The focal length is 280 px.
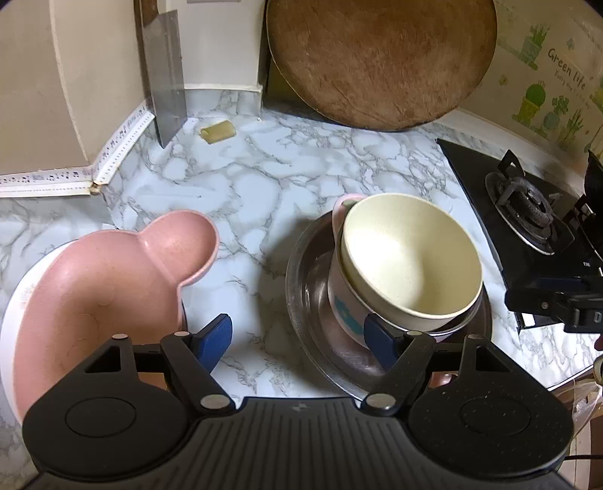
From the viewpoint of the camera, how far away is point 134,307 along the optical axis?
19.9 centimetres

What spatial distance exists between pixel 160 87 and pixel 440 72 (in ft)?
1.44

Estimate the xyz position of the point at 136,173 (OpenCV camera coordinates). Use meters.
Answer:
(-0.207, -0.100, 0.311)

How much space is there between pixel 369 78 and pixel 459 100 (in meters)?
0.19

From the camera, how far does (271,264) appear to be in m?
0.28

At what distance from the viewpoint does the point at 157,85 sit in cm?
29.3

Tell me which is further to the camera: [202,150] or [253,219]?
[202,150]

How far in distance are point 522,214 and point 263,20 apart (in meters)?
0.53

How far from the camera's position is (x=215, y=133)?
0.38 m

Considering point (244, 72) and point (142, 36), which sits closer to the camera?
point (142, 36)

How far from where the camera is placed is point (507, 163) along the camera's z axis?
0.45 m

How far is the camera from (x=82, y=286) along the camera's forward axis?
19.5 cm

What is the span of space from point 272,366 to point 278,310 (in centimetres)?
5.2

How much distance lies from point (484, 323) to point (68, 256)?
1.240 feet

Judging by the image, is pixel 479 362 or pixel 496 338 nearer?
pixel 479 362

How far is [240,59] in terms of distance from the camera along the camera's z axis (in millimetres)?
353

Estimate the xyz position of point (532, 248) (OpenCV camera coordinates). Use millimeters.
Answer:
(400, -4, 359)

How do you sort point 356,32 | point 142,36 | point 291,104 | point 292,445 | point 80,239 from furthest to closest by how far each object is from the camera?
point 291,104, point 356,32, point 142,36, point 80,239, point 292,445

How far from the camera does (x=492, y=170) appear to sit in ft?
1.57

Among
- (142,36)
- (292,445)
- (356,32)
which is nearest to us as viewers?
(292,445)

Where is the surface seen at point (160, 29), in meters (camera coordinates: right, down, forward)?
(-0.176, -0.282, 0.244)

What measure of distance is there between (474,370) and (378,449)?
0.04 meters

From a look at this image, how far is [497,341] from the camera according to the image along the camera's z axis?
25.7 centimetres
